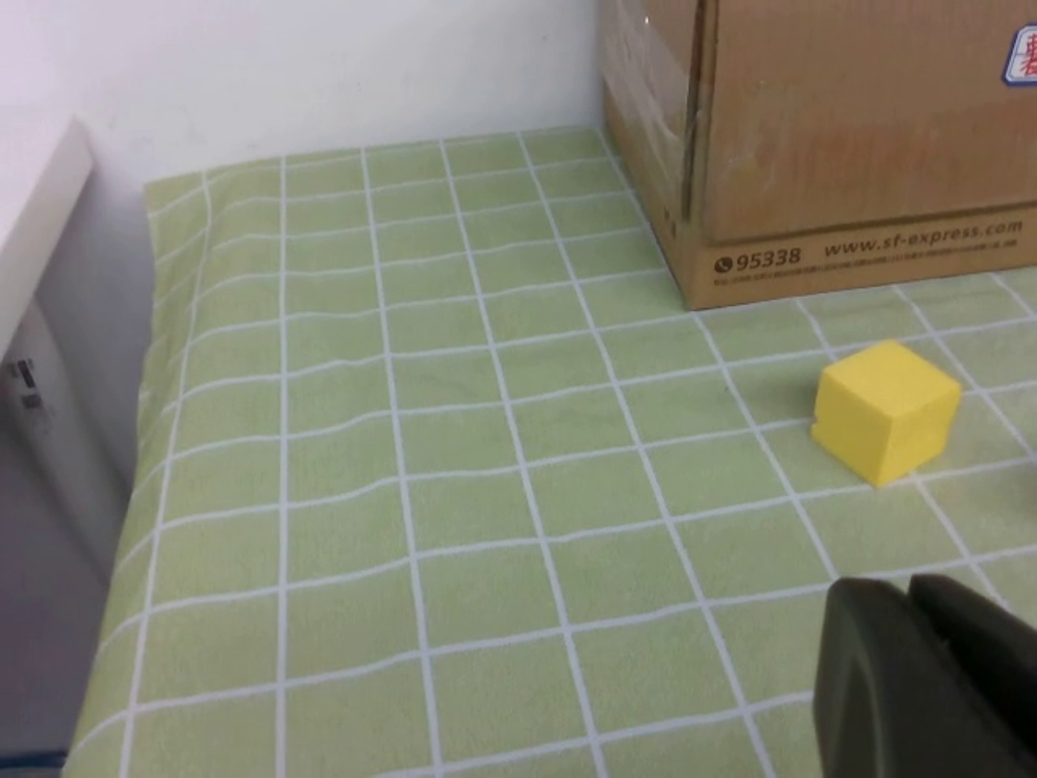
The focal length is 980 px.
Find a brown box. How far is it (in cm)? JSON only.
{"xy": [815, 145], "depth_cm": 41.1}
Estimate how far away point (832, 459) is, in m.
0.392
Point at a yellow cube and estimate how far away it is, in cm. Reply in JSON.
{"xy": [887, 404], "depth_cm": 36.2}
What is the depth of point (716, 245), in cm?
44.2
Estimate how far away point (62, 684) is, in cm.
92.7
